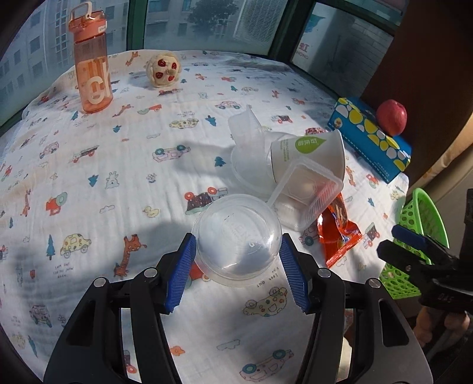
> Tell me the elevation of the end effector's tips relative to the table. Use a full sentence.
To bring its tips level with the table, the hand must descend 5.8cm.
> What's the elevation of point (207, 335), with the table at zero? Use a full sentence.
Measured up from the table, point (207, 335) is at 0.0cm.
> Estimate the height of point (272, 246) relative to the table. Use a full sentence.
Relative to the table, the height of point (272, 246) is 6.3cm.
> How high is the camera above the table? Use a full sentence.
The lens's height over the table is 18.2cm.
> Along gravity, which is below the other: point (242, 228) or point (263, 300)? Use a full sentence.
Of point (242, 228) and point (263, 300), point (263, 300) is lower.
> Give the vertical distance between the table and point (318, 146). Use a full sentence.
Measured up from the table, point (318, 146) is at 8.3cm.
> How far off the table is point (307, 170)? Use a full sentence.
Relative to the table, the height of point (307, 170) is 6.8cm.
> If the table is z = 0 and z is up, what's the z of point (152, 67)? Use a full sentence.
Measured up from the table, point (152, 67) is at 5.4cm.
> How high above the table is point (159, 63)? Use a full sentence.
Relative to the table, the height of point (159, 63) is 6.3cm.
